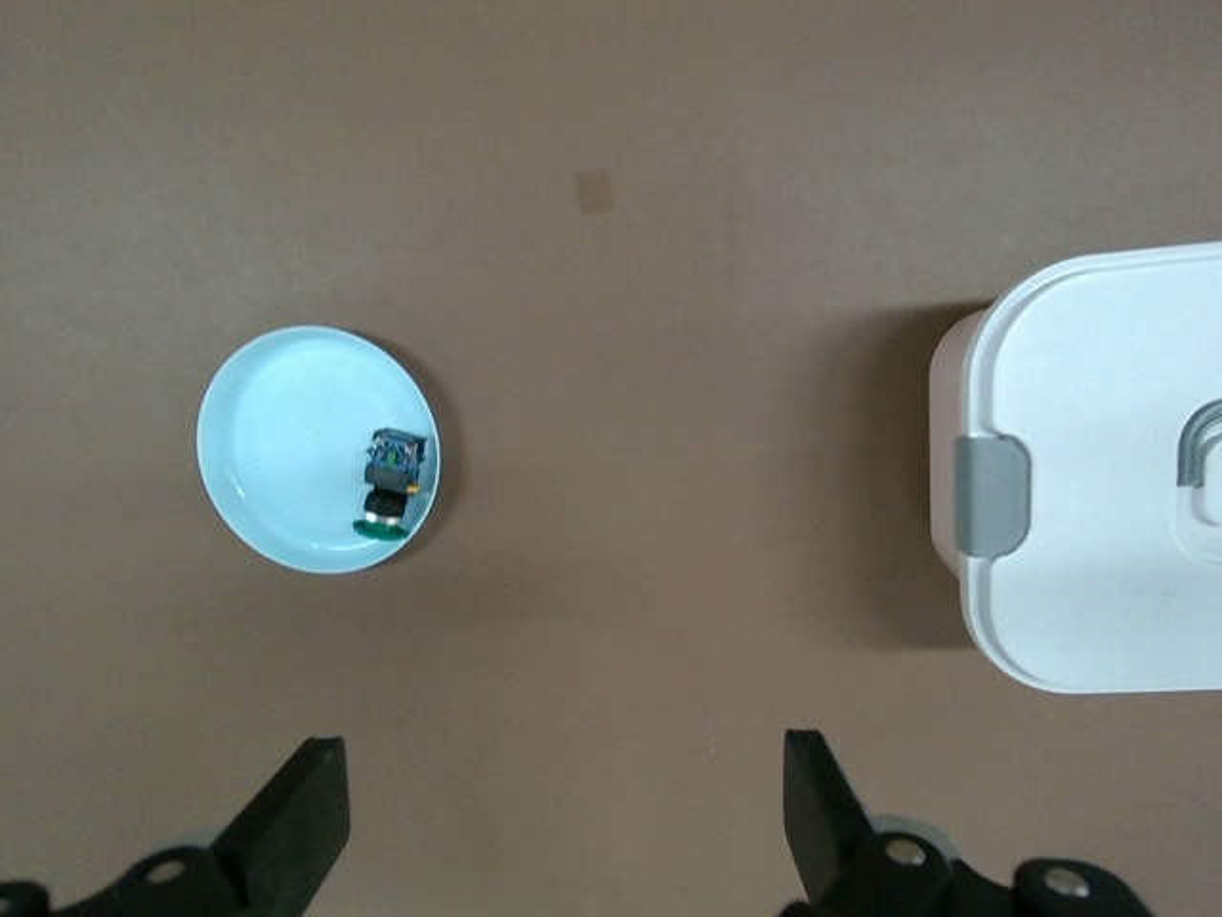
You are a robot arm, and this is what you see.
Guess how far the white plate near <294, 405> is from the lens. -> about 0.557 m
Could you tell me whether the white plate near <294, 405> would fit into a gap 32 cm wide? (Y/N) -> Y
